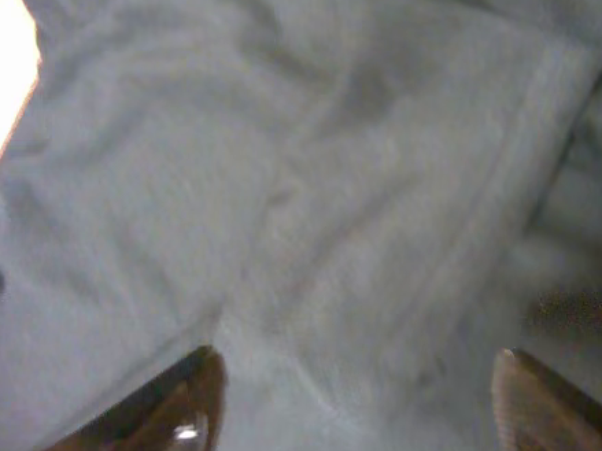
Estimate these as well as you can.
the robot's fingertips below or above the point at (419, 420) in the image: above
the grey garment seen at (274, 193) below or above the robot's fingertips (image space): above
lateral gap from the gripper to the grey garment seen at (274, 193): 4 cm to the left
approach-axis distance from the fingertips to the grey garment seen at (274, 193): 11 cm
